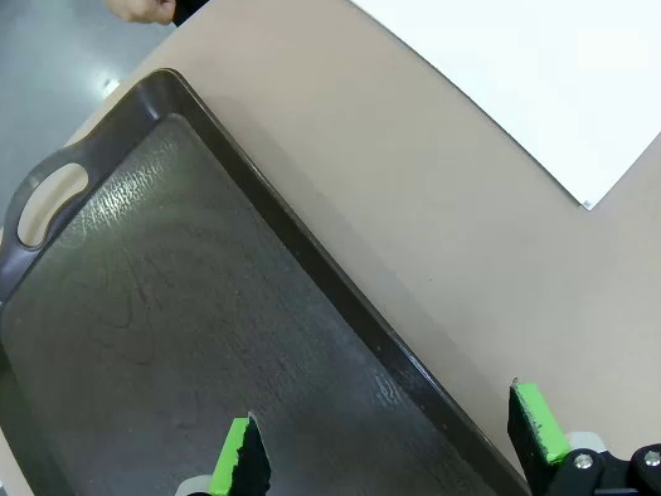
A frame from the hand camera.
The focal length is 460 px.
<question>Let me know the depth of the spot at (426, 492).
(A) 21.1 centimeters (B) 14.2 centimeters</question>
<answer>A</answer>
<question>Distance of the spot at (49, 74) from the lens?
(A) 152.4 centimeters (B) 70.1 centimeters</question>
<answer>A</answer>
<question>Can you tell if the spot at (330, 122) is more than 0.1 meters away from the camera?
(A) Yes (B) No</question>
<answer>A</answer>
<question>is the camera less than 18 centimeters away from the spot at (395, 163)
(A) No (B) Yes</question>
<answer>A</answer>
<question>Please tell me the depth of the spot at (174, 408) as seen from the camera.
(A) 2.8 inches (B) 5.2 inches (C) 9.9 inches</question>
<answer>C</answer>
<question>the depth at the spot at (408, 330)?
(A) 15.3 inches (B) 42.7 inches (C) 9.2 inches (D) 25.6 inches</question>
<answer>C</answer>
